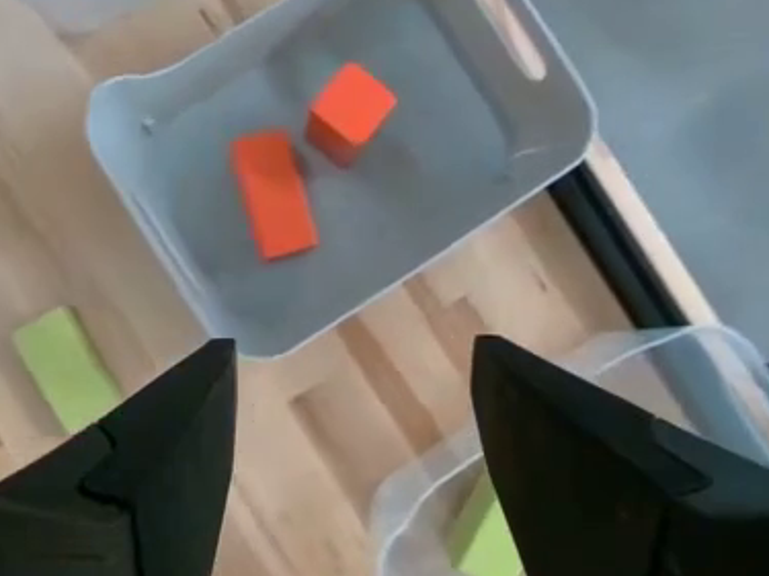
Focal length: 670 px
TCP approach distance the bins @ (337, 187): 264 millimetres
